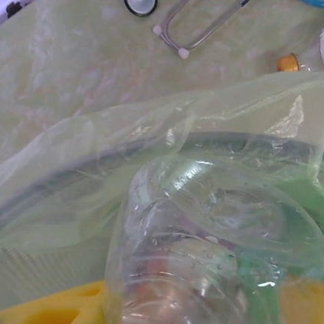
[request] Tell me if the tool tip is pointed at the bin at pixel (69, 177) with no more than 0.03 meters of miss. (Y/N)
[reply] N.
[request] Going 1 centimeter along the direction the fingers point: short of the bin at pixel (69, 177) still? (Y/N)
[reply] Y.
